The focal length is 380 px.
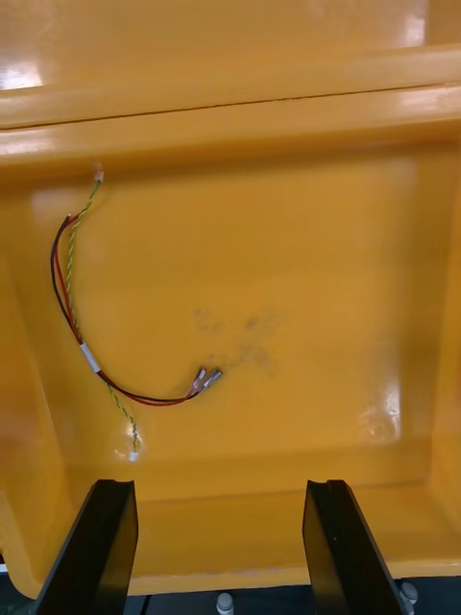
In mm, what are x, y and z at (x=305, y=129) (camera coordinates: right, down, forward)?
(38, -81, 172)

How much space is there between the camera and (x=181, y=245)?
0.830 feet

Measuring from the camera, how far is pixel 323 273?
26.0 centimetres

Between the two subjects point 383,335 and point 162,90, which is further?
point 383,335

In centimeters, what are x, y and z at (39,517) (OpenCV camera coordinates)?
(-13.2, 15.3, 27.2)

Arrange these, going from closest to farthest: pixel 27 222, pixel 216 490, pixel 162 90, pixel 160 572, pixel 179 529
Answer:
1. pixel 162 90
2. pixel 27 222
3. pixel 160 572
4. pixel 179 529
5. pixel 216 490

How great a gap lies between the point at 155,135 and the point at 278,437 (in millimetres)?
236

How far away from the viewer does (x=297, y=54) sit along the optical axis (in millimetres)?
217

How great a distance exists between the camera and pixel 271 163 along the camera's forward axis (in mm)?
237

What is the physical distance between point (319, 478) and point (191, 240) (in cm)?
22.2

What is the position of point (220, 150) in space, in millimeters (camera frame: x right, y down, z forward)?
(-1, -80, 194)

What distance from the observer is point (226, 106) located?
0.169 m

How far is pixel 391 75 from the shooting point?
16.5 centimetres

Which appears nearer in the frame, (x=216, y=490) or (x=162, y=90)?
(x=162, y=90)

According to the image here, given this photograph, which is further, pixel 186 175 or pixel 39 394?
pixel 39 394

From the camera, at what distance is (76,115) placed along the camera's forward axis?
169 mm

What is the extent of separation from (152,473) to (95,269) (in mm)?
174

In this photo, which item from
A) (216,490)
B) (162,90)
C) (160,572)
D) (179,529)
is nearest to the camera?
(162,90)

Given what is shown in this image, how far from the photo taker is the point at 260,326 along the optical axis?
0.891 ft

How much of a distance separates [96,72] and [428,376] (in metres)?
0.306

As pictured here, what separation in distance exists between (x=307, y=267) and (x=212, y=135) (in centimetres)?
11.8

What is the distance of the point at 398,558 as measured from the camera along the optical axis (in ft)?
0.856

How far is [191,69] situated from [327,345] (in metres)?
0.200
